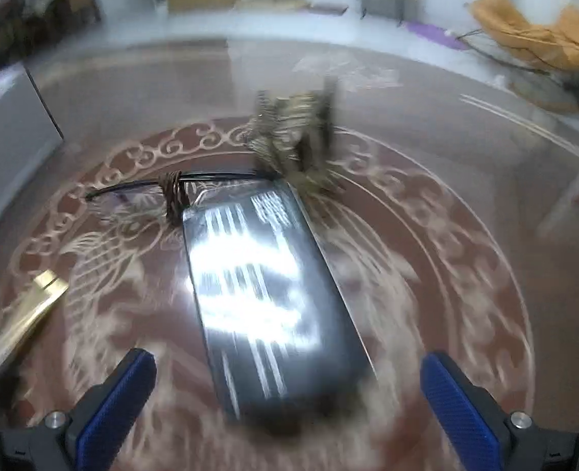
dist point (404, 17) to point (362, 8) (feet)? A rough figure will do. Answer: 1 ft
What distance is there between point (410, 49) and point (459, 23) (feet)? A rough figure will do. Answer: 3 ft
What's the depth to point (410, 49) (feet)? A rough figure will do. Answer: 5 ft
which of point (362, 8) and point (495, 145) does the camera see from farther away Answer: point (362, 8)
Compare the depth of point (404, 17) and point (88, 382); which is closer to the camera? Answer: point (88, 382)
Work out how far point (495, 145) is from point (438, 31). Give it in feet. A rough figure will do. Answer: 8 ft
